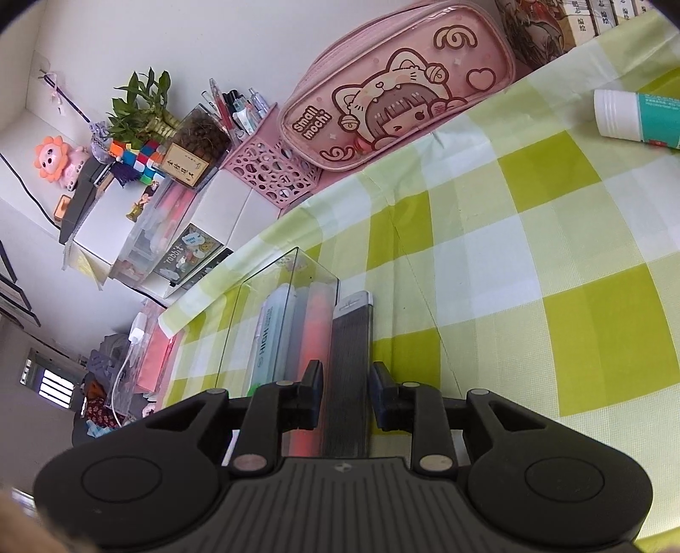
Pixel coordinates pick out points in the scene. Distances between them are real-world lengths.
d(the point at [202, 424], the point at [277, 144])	321mm.
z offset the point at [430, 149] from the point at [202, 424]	148mm.
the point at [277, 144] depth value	319mm.
